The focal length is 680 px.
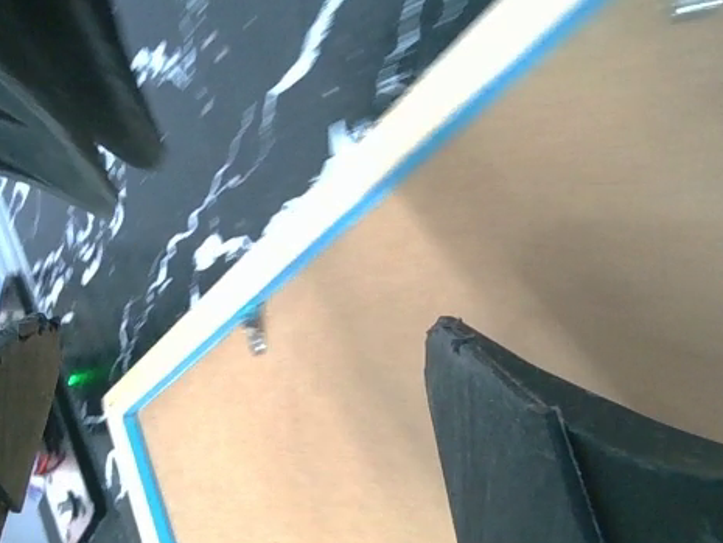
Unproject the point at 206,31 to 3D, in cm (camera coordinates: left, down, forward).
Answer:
(6.7, -10.3, 28.1)

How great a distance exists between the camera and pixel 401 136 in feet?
0.64

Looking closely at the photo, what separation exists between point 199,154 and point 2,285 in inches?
11.62

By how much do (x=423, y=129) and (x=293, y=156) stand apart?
75mm

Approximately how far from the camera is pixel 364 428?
0.23 m

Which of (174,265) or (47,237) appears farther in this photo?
(47,237)

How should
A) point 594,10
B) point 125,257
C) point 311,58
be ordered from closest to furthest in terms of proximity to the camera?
point 594,10
point 311,58
point 125,257

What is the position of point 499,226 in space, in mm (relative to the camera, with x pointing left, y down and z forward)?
(-37, -12, 189)

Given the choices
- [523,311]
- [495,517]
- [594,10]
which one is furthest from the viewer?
[523,311]

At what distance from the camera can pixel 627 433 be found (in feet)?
0.28

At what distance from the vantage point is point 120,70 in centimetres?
19.1

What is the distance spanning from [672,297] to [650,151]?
0.03 meters

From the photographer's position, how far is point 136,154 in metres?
0.21

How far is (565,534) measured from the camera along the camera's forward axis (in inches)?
3.33

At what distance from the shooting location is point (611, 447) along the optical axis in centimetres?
7.9

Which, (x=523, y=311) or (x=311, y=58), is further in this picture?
(x=311, y=58)

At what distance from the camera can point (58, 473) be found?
0.43 m

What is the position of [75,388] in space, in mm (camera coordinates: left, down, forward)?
(185, 76, 418)

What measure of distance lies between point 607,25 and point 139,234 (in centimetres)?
24.8

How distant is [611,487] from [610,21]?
0.405ft

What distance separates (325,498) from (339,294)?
76mm

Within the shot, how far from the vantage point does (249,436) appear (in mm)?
272

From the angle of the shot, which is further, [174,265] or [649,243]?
[174,265]
